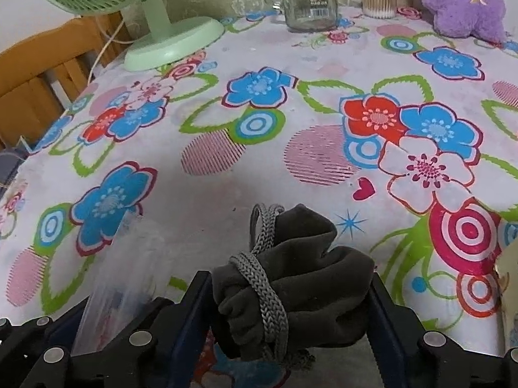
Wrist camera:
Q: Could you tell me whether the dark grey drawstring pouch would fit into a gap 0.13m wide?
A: Yep.
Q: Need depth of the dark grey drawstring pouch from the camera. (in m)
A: About 0.093m from the camera.
